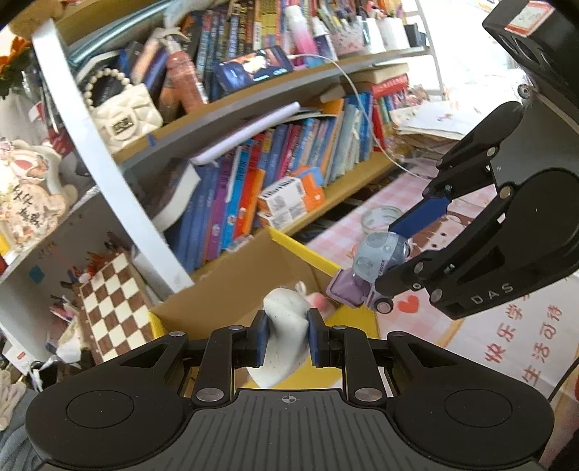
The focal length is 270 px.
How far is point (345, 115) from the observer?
608mm

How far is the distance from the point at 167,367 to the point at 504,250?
0.414 ft

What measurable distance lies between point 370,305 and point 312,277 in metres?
0.198

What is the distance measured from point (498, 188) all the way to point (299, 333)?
0.124 m

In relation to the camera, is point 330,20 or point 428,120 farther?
point 428,120

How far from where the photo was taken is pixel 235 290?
42.7cm

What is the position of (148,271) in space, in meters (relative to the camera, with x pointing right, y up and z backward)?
(-0.273, -0.042, -0.470)

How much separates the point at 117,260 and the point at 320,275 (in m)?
0.371

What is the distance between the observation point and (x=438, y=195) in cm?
16.0

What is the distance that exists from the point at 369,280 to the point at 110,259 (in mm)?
469

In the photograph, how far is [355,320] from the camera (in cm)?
27.2

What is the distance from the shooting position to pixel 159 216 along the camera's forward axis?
1.390 feet

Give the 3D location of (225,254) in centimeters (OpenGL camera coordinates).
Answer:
(-13.4, -1.0, -55.0)

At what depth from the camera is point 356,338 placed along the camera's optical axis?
0.306 ft

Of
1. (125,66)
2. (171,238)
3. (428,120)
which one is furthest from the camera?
(428,120)

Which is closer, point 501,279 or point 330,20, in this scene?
point 501,279

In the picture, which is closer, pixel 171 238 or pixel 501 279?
pixel 501 279

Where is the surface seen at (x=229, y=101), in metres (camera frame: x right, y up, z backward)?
(-0.101, 0.248, -0.397)

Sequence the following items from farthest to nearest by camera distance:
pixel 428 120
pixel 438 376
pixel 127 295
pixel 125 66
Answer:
pixel 428 120, pixel 127 295, pixel 125 66, pixel 438 376

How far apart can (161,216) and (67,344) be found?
367mm

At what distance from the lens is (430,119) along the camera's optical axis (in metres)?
0.582

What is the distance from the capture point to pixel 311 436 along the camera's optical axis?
0.153 ft

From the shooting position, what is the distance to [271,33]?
0.434 meters
